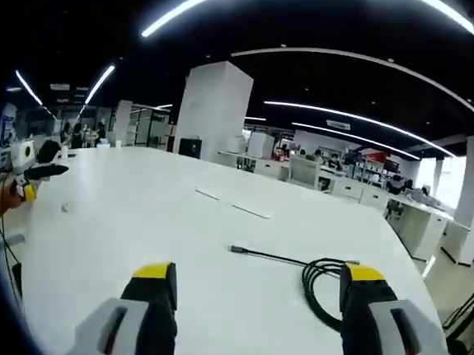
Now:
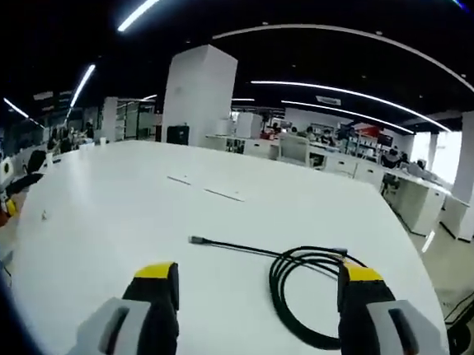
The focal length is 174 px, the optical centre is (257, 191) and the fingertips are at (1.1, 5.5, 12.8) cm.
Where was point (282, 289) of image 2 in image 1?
[312, 291]
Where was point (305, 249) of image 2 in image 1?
[326, 260]
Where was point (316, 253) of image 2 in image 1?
[335, 264]
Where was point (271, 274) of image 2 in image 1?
[303, 279]
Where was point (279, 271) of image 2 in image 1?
[308, 277]
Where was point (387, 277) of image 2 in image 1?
[390, 281]
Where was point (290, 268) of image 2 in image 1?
[315, 275]
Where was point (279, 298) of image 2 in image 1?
[311, 298]
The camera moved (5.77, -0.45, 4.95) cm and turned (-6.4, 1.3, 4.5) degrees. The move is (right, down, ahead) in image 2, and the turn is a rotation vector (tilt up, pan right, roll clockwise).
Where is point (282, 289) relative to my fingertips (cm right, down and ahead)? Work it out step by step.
Same point in image 1: (312, 291)
Lens distortion: too large to triangulate
Depth: about 18.6 cm
Right of the camera: about 3.1 cm
Down from the camera: about 12.0 cm
From the fingertips = (right, down, depth) - fingertips = (3.1, 12.0, 18.6) - (1.1, 5.5, 12.8) = (2.0, 6.5, 5.8) cm
Between the fingers? no
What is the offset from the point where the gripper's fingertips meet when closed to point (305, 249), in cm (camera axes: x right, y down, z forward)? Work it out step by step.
Same point in image 1: (326, 260)
Lens distortion: too large to triangulate
Depth: about 26.3 cm
Right of the camera: about 7.7 cm
Down from the camera: about 9.4 cm
From the fingertips = (right, down, depth) - fingertips = (7.7, 9.4, 26.3) - (1.1, 5.5, 12.8) = (6.6, 3.9, 13.5) cm
Between the fingers? no
